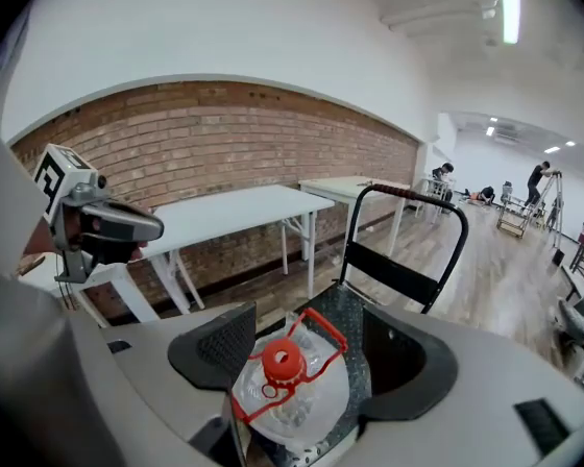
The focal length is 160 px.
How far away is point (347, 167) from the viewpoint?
1.471 meters

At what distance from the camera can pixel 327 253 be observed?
5.155 feet

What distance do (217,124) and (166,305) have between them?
4.260 ft

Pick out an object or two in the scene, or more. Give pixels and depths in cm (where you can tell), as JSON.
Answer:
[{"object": "water jug", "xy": [288, 407]}, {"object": "brick wall", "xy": [226, 142], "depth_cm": 85.6}]

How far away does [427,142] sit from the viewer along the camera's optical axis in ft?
6.938

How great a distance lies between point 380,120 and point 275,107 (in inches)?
51.14

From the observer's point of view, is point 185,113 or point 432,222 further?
point 432,222

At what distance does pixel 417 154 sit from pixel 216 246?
3.671m

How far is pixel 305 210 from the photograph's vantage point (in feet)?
2.050

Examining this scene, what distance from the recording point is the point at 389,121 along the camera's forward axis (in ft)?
4.455

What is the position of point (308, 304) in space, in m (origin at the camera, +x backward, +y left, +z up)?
(-0.869, -0.090, -0.419)

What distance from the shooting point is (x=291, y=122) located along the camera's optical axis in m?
1.005

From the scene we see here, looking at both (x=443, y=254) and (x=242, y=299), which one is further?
(x=443, y=254)

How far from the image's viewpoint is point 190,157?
0.782 meters

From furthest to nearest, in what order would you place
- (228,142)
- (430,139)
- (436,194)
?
(436,194) > (430,139) > (228,142)

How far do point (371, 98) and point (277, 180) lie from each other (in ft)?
4.126

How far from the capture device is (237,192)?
3.130ft

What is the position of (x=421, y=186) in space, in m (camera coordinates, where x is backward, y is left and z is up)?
(-2.498, -2.617, 0.960)
